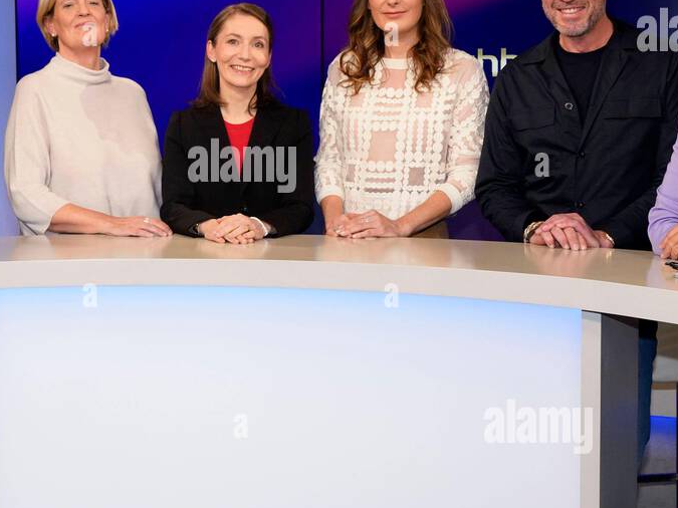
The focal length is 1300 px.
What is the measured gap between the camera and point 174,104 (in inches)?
207

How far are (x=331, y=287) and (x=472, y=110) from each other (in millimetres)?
989

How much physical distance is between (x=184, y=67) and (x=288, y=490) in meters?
3.00

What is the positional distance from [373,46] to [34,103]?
2.83 ft

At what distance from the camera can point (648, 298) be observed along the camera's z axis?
2166 millimetres

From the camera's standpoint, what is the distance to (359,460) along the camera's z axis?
2500mm

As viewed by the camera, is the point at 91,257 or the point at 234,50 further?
the point at 234,50

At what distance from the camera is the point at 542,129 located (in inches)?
121

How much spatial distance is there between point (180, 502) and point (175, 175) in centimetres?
91

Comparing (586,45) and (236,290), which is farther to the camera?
(586,45)

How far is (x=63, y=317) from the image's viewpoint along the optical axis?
254 centimetres

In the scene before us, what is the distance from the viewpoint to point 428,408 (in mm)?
2451

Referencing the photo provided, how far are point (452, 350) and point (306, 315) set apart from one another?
286mm

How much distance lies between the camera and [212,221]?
2848mm

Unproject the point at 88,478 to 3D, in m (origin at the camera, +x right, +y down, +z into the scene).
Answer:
(-0.50, 0.45, 2.57)

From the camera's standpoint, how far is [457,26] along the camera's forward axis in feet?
16.1

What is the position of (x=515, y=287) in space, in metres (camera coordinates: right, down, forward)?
(0.31, 0.06, 2.30)

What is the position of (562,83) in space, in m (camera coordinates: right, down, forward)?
(0.52, -0.40, 3.08)

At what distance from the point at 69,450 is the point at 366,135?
1.12 m

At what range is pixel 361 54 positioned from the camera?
3226 millimetres

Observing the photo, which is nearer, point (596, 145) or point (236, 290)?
point (236, 290)
